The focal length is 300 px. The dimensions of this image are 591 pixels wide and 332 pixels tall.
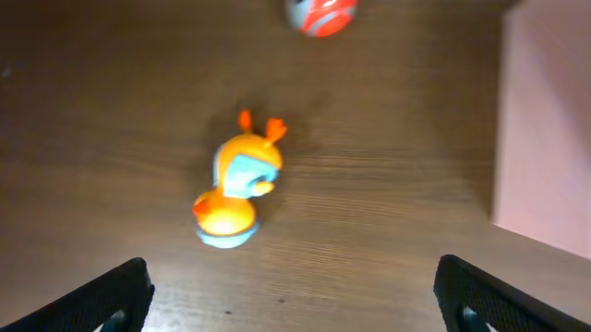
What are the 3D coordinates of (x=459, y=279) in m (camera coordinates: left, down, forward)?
(-0.045, 0.032, 0.083)

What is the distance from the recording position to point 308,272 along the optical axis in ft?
0.947

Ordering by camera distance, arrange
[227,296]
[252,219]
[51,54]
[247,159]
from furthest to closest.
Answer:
1. [51,54]
2. [227,296]
3. [252,219]
4. [247,159]

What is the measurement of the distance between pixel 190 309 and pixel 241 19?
30.4 centimetres

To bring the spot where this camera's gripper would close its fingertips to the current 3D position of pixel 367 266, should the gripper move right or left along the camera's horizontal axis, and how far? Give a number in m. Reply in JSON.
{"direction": "right", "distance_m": 0.066}

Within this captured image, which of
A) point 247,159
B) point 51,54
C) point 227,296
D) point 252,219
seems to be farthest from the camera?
point 51,54

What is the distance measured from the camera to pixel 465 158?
0.267m

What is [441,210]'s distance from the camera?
26.9cm

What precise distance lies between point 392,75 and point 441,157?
88 millimetres

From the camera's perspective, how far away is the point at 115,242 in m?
0.325

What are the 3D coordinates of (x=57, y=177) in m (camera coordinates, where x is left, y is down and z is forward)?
(0.276, 0.012, 0.339)

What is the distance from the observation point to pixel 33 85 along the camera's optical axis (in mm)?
347

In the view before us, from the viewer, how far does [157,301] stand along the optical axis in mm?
315

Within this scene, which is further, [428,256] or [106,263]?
[106,263]

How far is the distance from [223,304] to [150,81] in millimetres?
247

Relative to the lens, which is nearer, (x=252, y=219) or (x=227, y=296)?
(x=252, y=219)

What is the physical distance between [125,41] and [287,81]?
192 mm

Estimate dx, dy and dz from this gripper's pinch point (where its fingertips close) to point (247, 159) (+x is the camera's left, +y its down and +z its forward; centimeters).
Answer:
(4.0, -4.0, 15.0)

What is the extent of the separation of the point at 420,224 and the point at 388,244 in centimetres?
3.5

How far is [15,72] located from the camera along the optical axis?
0.352 metres

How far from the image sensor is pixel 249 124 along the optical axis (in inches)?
11.24

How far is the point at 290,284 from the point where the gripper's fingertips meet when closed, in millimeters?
212

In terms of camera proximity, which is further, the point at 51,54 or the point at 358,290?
the point at 51,54

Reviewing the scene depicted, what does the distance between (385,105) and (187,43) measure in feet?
0.702

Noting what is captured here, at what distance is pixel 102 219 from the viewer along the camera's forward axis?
328 millimetres

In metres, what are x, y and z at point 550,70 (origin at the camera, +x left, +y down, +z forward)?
(-0.215, -0.082, 0.252)

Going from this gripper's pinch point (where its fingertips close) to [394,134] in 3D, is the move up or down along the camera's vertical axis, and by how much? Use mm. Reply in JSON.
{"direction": "up", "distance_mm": 64}
